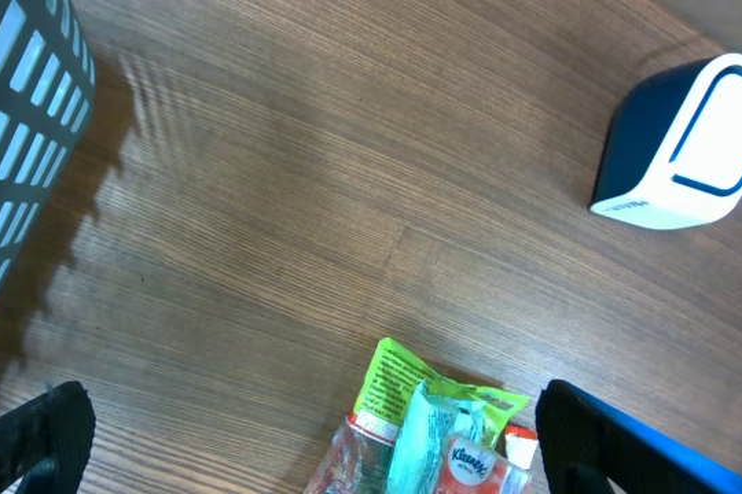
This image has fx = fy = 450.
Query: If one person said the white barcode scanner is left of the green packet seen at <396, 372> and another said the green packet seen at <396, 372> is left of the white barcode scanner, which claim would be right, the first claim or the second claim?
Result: the second claim
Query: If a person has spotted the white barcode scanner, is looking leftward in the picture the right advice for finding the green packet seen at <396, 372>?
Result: yes
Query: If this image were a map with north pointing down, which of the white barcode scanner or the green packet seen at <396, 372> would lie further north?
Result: the green packet
